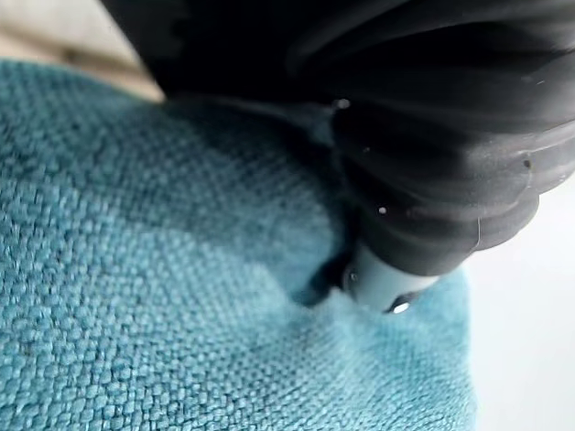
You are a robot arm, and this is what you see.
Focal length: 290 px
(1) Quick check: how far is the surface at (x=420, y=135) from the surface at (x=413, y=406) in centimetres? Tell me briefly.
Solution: About 8.8 centimetres.
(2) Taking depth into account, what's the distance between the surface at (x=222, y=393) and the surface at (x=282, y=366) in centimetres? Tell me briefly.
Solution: approx 1.7 centimetres
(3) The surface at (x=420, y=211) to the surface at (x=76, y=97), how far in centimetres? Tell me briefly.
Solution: roughly 9.5 centimetres
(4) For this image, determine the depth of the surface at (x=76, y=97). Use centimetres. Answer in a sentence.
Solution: Its depth is about 8.0 centimetres.
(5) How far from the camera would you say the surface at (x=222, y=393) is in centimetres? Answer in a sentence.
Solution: That's 6.9 centimetres.
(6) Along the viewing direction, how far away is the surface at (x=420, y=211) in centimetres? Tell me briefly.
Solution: 7.2 centimetres or so.
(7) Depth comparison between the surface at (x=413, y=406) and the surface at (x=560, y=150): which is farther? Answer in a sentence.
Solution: The more distant is the surface at (x=413, y=406).
